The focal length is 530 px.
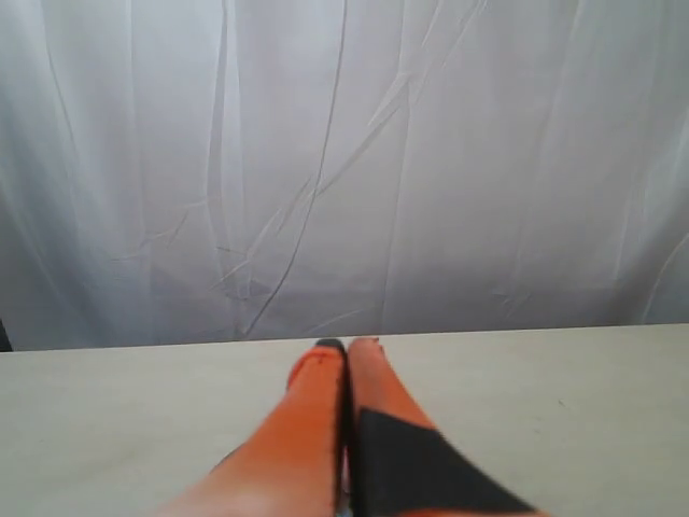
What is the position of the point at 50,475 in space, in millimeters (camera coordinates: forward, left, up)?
(533, 291, -240)

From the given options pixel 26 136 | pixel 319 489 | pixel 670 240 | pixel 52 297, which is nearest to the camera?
pixel 319 489

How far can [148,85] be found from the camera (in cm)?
72.6

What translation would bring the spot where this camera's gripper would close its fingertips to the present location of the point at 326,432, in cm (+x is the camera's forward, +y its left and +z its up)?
(-4.1, 0.4, 0.3)

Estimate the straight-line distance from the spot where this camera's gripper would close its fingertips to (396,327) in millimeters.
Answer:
899

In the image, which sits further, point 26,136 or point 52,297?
point 52,297

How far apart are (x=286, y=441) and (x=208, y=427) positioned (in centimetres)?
59.5

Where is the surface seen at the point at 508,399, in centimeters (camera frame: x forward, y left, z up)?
(72.5, -22.6, -22.4)

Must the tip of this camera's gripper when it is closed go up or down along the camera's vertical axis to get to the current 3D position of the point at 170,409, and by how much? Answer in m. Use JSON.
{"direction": "down", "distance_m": 0.178}

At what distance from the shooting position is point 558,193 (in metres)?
0.93

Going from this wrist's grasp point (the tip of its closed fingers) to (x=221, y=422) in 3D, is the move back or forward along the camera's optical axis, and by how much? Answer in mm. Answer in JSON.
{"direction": "forward", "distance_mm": 509}

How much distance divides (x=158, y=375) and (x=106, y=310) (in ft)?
0.81

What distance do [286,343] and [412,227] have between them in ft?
0.96

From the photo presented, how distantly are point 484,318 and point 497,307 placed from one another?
3.2 cm

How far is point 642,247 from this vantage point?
1.02 metres

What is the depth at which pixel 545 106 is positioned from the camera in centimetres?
84.4

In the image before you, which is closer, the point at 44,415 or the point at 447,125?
the point at 44,415

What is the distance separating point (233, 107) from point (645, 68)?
25.32 inches

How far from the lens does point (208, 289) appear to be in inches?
35.44

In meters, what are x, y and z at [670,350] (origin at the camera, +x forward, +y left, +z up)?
(0.897, -0.548, -0.194)

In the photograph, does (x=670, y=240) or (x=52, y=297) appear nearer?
(x=52, y=297)

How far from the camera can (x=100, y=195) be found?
2.603 ft

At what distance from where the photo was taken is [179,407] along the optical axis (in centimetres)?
64.4

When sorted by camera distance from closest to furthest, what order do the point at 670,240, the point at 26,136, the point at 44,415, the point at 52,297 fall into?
the point at 44,415, the point at 26,136, the point at 52,297, the point at 670,240

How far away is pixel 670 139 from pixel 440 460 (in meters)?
1.02

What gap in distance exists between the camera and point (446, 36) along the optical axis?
0.76 m

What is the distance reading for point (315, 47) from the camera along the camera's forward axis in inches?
28.97
